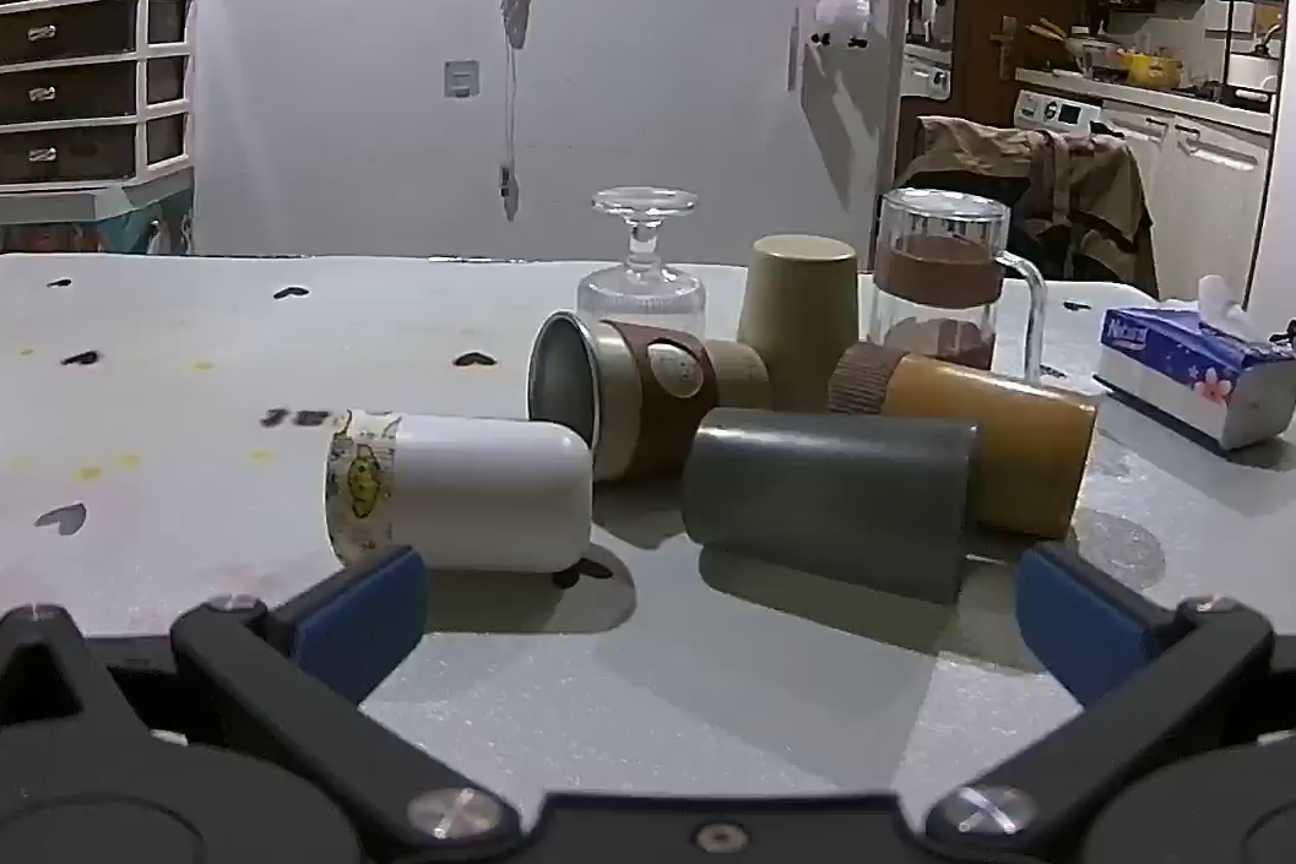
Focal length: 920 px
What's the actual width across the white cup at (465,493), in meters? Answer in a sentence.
Edge to edge, the white cup at (465,493) spans 0.059 m.
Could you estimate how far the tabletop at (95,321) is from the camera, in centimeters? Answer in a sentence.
Measured from the camera, the tabletop at (95,321) is 58.3 cm away.
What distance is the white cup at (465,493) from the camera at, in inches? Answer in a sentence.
Measured from the camera, the white cup at (465,493) is 12.8 in away.
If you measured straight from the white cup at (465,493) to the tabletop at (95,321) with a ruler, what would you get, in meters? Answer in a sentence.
The straight-line distance between the white cup at (465,493) and the tabletop at (95,321) is 0.476 m.
